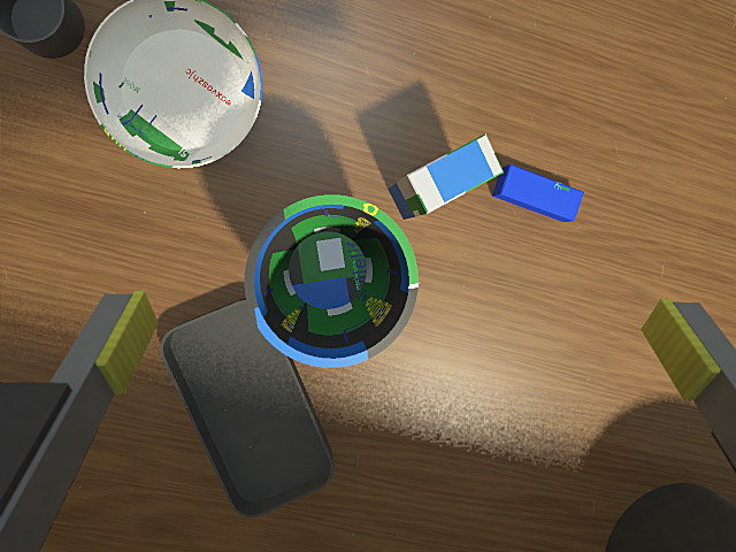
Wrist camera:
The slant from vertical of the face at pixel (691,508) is 3°.
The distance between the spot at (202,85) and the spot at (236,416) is 193 millimetres.
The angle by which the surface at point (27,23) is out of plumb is 90°.
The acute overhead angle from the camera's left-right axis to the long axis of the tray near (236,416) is 68°.
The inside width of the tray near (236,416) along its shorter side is 61 millimetres.
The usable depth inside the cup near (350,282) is 78 millimetres.
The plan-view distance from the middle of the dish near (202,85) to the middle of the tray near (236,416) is 184 millimetres.
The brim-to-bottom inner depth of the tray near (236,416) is 13 millimetres.
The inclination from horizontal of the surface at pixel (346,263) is 0°.
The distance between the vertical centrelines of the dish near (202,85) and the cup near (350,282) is 128 millimetres.
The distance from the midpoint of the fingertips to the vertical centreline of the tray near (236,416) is 100 millimetres.
